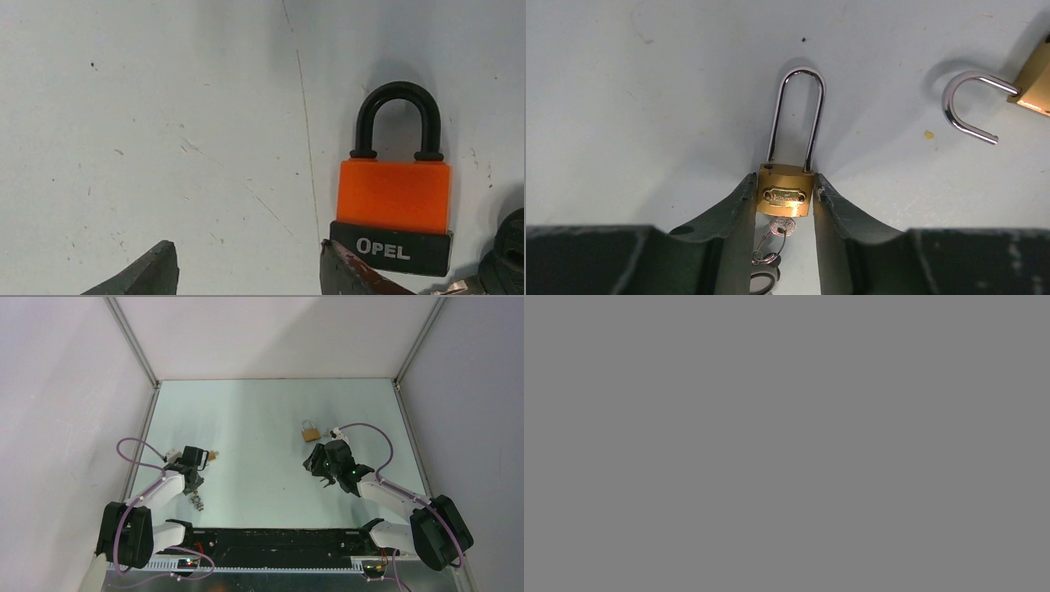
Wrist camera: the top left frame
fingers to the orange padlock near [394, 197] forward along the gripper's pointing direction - 2.2 centimeters
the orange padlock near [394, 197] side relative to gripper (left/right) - Right
